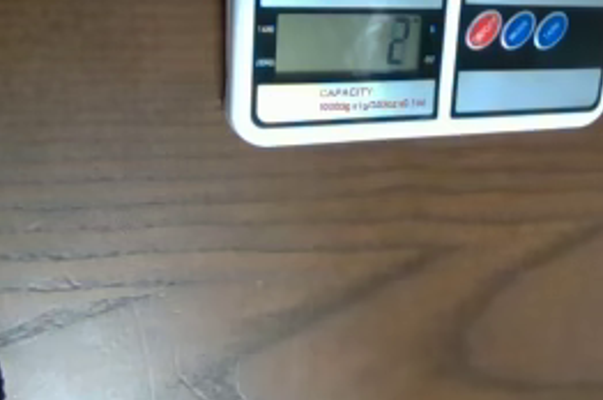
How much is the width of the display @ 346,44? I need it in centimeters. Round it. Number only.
2

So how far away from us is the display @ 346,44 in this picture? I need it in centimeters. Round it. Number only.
24

